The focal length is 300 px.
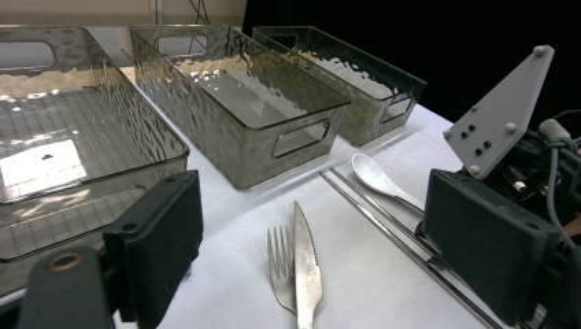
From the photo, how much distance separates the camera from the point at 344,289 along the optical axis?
9.53 inches

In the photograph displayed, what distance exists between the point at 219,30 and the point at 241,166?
0.283 m

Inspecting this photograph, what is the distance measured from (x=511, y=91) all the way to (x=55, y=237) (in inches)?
13.12

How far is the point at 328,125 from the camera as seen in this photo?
0.341 meters

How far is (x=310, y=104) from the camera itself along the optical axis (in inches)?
15.45

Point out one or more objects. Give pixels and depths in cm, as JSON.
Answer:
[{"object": "fork", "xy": [280, 265], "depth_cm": 24.2}, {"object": "knife", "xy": [308, 267], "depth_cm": 23.7}]

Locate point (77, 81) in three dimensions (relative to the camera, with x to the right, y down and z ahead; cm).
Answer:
(-26.4, -10.3, 36.6)

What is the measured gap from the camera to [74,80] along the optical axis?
1.193ft

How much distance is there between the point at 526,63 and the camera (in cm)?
18.6

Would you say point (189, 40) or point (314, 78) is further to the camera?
point (189, 40)

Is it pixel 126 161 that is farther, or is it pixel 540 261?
pixel 126 161

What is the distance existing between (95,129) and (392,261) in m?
0.335

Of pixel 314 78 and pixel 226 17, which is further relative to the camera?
pixel 226 17

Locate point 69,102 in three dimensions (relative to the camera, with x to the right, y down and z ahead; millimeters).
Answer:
(-260, -74, 347)

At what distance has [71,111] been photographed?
334mm

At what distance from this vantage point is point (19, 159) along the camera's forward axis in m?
0.267

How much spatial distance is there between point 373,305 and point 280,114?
28.5 centimetres

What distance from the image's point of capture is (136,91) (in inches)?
10.40
